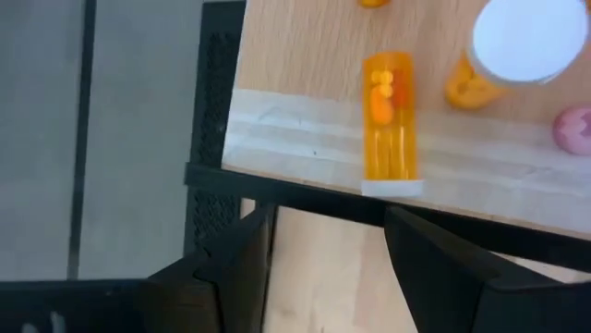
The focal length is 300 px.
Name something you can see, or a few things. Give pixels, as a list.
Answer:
- small orange bottle (388, 115)

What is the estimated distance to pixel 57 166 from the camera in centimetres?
158.2

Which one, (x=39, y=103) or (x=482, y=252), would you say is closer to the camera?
(x=482, y=252)

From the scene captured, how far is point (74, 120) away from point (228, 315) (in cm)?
188.8

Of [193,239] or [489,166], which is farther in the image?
[193,239]

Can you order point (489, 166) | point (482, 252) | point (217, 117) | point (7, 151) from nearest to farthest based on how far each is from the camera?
point (482, 252)
point (489, 166)
point (217, 117)
point (7, 151)

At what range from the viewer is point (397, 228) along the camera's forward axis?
0.306ft

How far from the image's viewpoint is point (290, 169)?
16.1 cm

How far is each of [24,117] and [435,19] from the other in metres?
2.194

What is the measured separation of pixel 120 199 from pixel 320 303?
4.809ft

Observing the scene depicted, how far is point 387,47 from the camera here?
0.146 m

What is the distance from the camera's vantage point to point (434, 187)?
13.3cm

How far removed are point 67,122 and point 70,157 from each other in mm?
184

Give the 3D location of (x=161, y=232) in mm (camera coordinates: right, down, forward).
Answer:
(-650, 298, 1407)

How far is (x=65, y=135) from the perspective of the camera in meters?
1.559

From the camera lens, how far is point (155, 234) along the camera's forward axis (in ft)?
4.643

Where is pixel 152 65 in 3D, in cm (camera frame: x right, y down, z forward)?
(-67.9, -48.5, 138.4)

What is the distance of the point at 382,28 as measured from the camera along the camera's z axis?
147 millimetres
